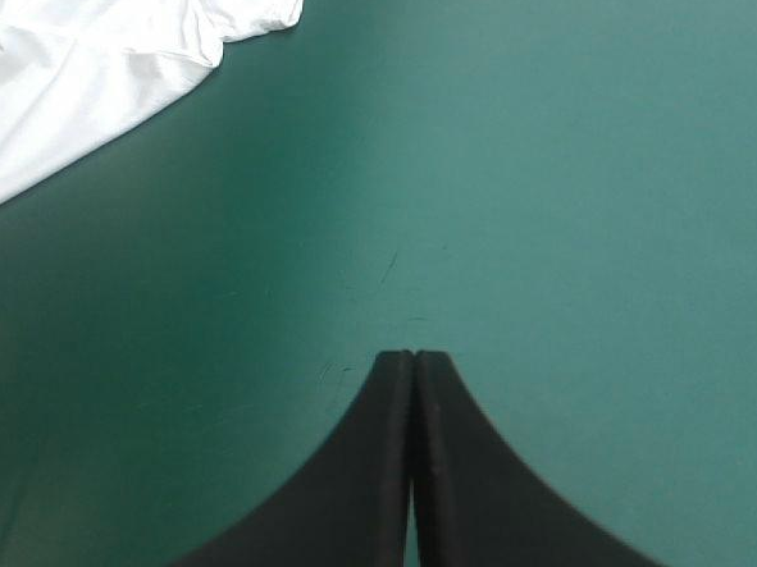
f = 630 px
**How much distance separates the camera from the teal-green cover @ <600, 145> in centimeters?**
About 48.1 centimeters

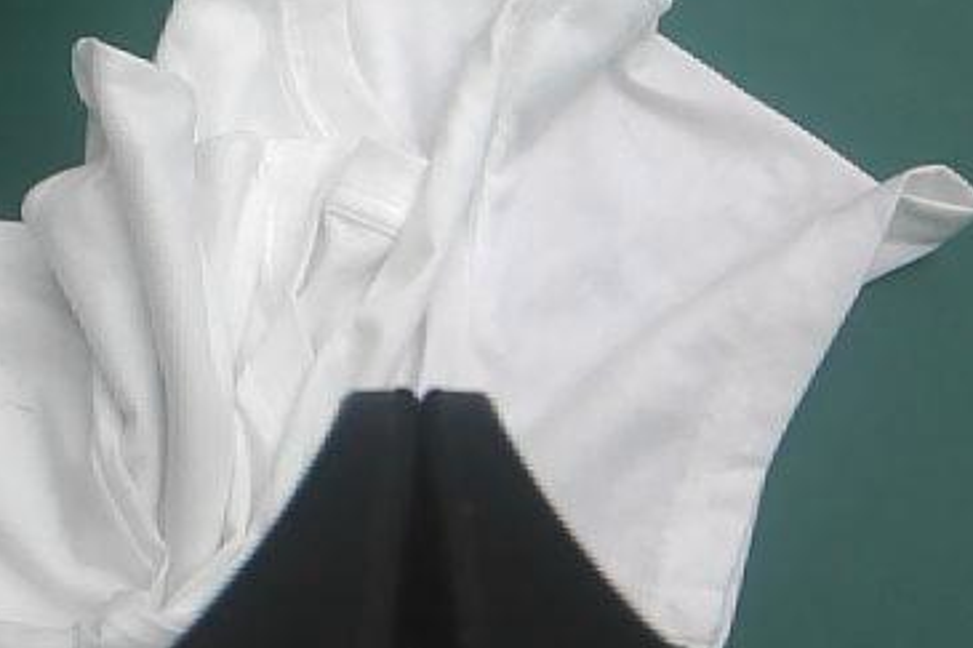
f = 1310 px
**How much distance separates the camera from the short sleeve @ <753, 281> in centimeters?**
About 41.1 centimeters

